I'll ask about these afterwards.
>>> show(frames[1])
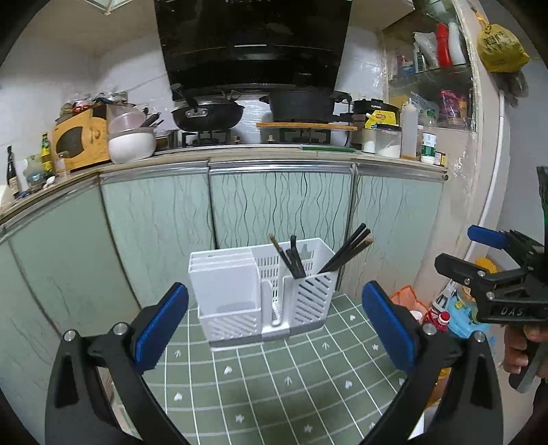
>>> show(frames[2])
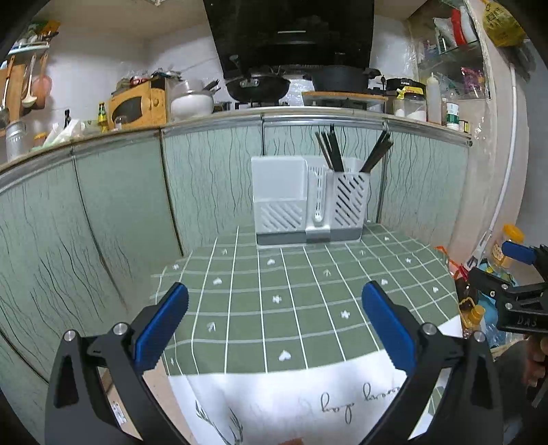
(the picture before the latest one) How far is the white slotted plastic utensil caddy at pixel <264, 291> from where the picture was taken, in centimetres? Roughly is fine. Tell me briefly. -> Roughly 32 cm from the viewpoint.
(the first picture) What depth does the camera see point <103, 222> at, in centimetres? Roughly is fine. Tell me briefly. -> Approximately 61 cm.
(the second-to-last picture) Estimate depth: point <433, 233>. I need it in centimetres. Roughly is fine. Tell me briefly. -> Roughly 72 cm.
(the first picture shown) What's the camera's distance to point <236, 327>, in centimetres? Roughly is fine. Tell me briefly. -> About 33 cm from the camera.
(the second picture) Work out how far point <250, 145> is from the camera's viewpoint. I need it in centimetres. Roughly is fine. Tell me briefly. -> Looks like 73 cm.
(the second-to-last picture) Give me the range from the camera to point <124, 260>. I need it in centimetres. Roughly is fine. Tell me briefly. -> Close to 71 cm.
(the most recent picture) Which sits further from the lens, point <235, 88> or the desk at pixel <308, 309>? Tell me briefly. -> I'd go with point <235, 88>.
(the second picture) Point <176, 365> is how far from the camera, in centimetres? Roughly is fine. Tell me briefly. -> Its depth is about 20 cm.
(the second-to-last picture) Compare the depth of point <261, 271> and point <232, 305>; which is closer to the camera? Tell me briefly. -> The closer one is point <232, 305>.
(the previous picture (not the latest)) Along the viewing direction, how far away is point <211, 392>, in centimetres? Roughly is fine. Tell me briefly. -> About 26 cm.
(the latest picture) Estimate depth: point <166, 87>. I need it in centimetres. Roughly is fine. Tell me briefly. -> Depth: 83 cm.
